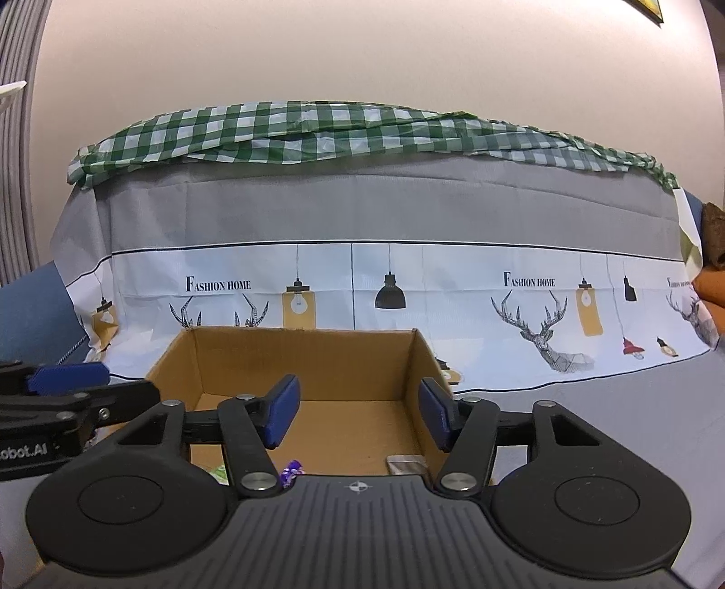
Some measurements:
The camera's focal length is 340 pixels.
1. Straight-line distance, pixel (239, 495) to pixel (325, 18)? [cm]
89.8
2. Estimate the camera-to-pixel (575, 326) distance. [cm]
61.2
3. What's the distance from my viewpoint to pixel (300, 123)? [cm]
56.0
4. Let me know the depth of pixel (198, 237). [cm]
57.5
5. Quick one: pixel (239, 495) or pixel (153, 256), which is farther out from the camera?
pixel (153, 256)
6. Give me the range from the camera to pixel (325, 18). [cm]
59.0
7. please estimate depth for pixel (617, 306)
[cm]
62.9
